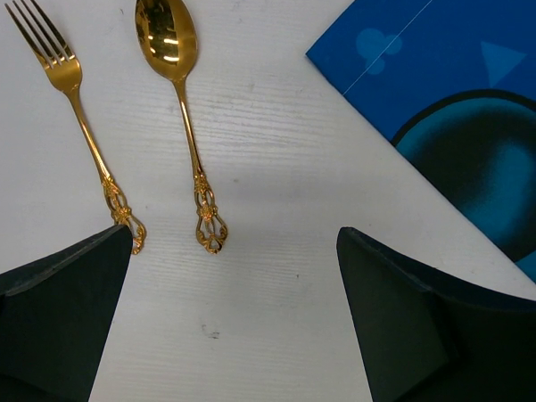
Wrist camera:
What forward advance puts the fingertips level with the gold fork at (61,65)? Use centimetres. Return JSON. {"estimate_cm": 16.0}
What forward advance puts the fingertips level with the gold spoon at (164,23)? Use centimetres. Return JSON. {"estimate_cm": 16.2}
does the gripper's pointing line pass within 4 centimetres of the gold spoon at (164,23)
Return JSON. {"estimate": false}
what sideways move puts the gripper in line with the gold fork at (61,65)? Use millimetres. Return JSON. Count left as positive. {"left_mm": 137}
